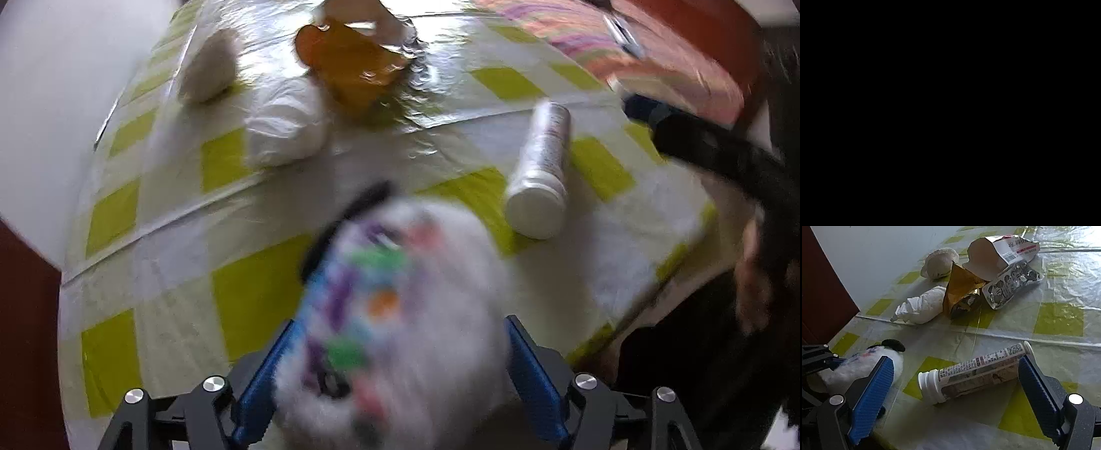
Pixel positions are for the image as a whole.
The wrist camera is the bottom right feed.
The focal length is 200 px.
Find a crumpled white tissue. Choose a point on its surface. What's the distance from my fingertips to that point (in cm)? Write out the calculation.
Where the fingertips would meet: pixel (957, 363), depth ≈ 12.9 cm
Crumpled white tissue: pixel (921, 307), depth ≈ 27.3 cm
Forward = object depth − fingertip depth = 27.3 − 12.9 = 14.4 cm
Right of the fingertips ≈ -4.8 cm
Down from the fingertips ≈ -3.9 cm
Distance = √(forward² + right² + down²) = √(14.4² + (-4.8)² + (-3.9)²) = 15.7 cm
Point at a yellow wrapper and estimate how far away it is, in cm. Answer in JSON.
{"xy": [960, 291], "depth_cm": 27.2}
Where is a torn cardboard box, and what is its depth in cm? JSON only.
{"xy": [999, 252], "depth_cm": 27.1}
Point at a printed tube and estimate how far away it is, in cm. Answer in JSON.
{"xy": [979, 372], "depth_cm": 15.9}
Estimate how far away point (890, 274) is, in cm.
72.0
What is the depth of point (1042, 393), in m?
0.08
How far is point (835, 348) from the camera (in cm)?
33.0
